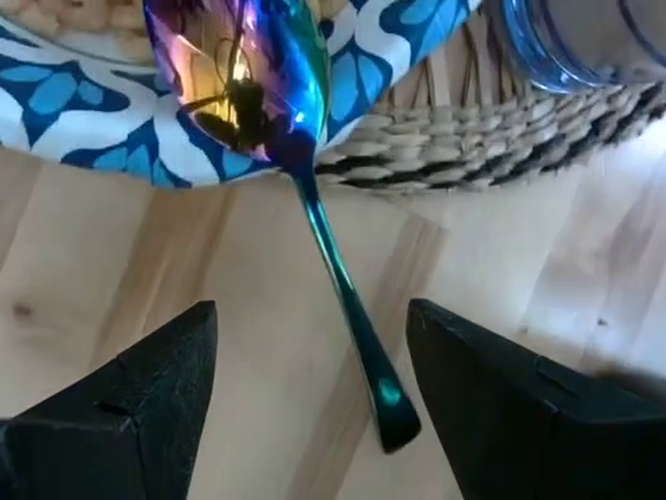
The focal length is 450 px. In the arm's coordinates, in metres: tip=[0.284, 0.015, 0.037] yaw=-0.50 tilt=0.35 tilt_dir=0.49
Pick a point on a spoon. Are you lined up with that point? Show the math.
Spoon: at (312, 213)
Where the gripper would land: (287, 295)
Error right in the image ≈ 0.008 m
Error up in the image ≈ 0.027 m
Image right, in the arm's axes = (cos(yaw), sin(yaw)) = (cos(-0.50), sin(-0.50)) = (0.878, -0.479)
Image up, in the arm's axes = (-sin(yaw), cos(yaw)) = (0.479, 0.878)
Move = error right * image right + error up * image up = 0.008 * (0.878, -0.479) + 0.027 * (0.479, 0.878) = (0.020, 0.020) m
New position = tip + move = (0.284, 0.015) + (0.020, 0.020) = (0.304, 0.035) m
Distance to move = sqrt(0.020^2 + 0.020^2) = 0.028 m
Lined up (within 0.02 m)? 0.028 >= 0.02, so no
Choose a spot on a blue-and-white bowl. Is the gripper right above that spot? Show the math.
Blue-and-white bowl: at (21, 103)
Where the gripper would land: (287, 295)
Error right in the image ≈ -0.068 m
Error up in the image ≈ 0.051 m
Image right, in the arm's axes = (cos(yaw), sin(yaw)) = (cos(-0.50), sin(-0.50)) = (0.878, -0.479)
Image up, in the arm's axes = (-sin(yaw), cos(yaw)) = (0.479, 0.878)
Move = error right * image right + error up * image up = -0.068 * (0.878, -0.479) + 0.051 * (0.479, 0.878) = (-0.035, 0.077) m
New position = tip + move = (0.284, 0.015) + (-0.035, 0.077) = (0.249, 0.092) m
Distance to move = sqrt((-0.035)^2 + 0.077^2) = 0.085 m
Lined up (within 0.02 m)? 0.085 >= 0.02, so no
